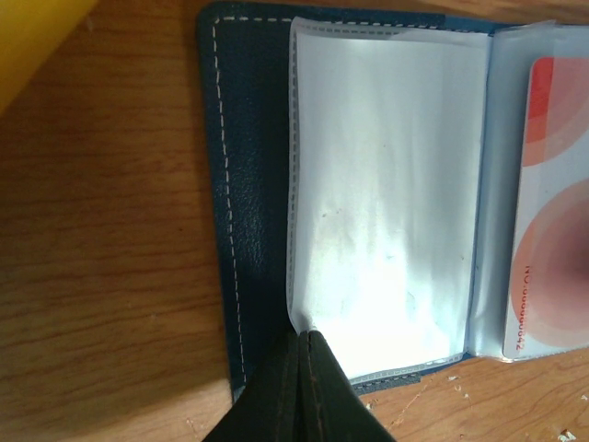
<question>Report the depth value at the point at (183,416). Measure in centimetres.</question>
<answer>The depth is 9.4 centimetres.</answer>
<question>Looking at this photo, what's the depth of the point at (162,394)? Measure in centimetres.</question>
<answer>Roughly 9.1 centimetres from the viewpoint.</answer>
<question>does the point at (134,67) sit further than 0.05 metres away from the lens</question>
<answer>Yes.</answer>
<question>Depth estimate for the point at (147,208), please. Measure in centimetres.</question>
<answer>That's 8.0 centimetres.</answer>
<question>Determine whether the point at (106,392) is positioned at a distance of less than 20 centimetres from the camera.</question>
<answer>Yes.</answer>
